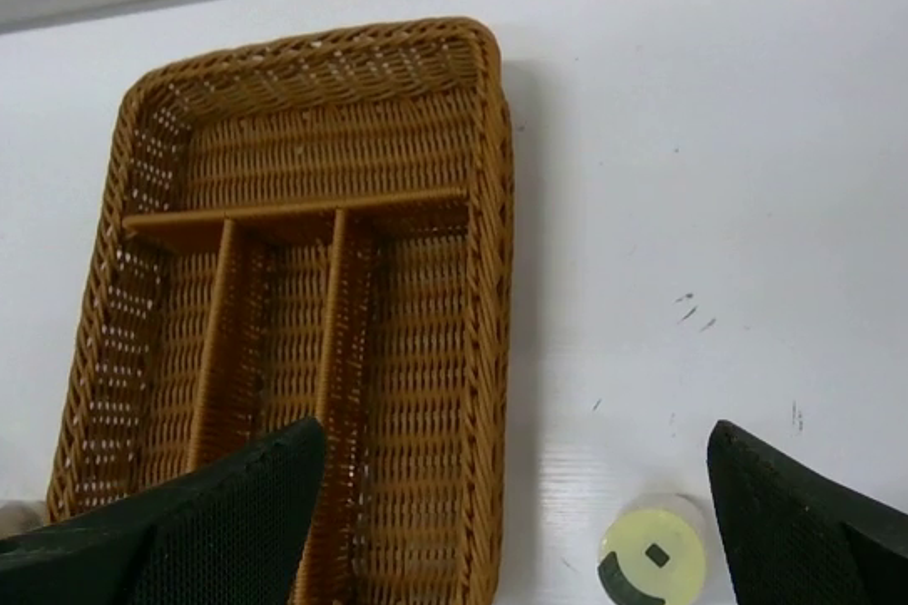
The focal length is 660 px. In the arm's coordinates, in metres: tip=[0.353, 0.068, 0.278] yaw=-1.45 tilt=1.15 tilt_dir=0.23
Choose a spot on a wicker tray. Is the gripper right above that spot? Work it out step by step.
Wicker tray: at (308, 226)
Going straight down, the gripper lands at: (639, 492)
Error right in the picture ≈ -0.210 m
Error up in the picture ≈ 0.174 m
Picture right, in the arm's axes = (cos(yaw), sin(yaw)) = (cos(-1.45), sin(-1.45)) = (0.121, -0.993)
Picture up, in the arm's axes = (-sin(yaw), cos(yaw)) = (0.993, 0.121)
Move = error right × picture right + error up × picture up = -0.210 × (0.121, -0.993) + 0.174 × (0.993, 0.121) = (0.147, 0.230) m
Goal = tip + move = (0.353, 0.068) + (0.147, 0.230) = (0.500, 0.298) m
Length of the move = √(0.147² + 0.230²) = 0.273 m
Lined up (within 0.02 m)? 0.273 ≥ 0.02, so no
